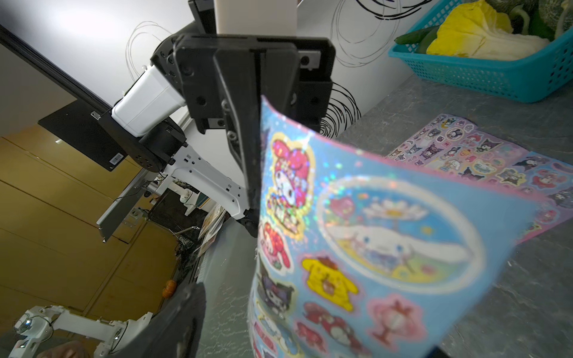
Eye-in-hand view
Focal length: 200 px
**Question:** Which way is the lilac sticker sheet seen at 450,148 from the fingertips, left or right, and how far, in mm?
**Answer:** 315mm right

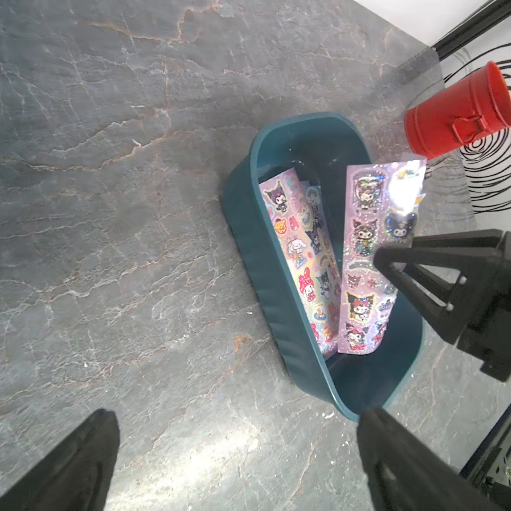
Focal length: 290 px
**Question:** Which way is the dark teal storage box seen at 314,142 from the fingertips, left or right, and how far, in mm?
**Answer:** 83mm right

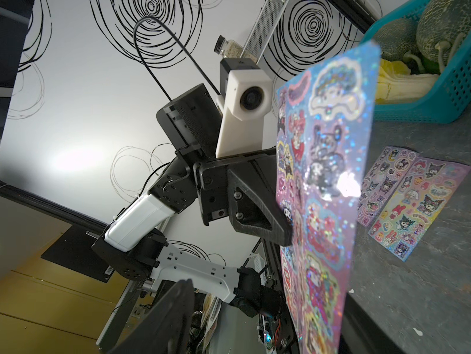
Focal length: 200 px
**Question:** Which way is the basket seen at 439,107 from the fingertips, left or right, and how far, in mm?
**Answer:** 296mm right

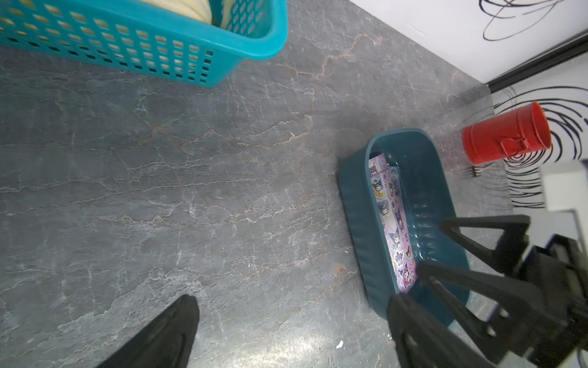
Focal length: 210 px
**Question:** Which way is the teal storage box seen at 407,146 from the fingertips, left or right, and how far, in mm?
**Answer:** 184mm right

